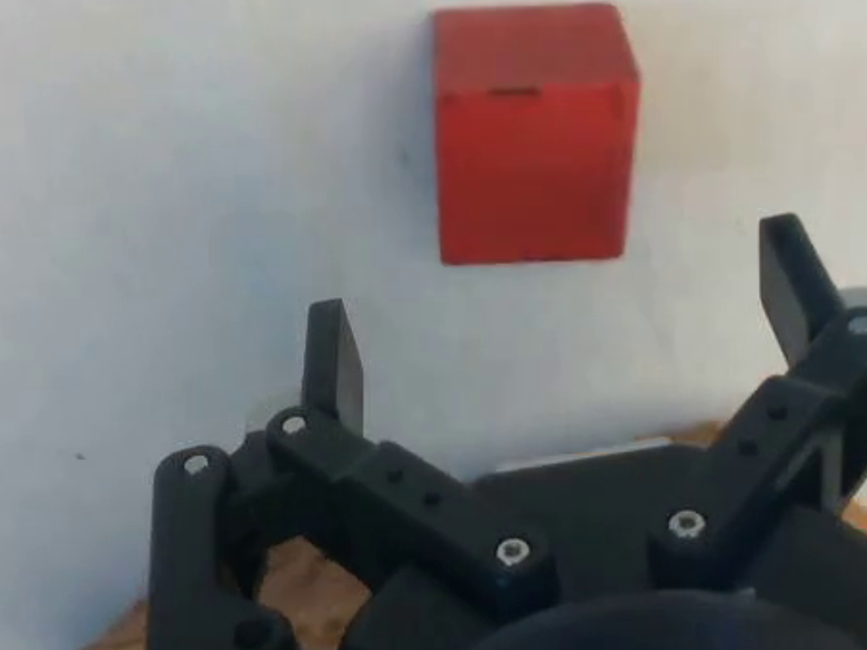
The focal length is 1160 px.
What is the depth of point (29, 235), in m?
0.36
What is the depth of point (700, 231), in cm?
35.7
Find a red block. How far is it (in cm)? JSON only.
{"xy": [535, 83], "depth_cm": 27.4}
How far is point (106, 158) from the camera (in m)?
0.35
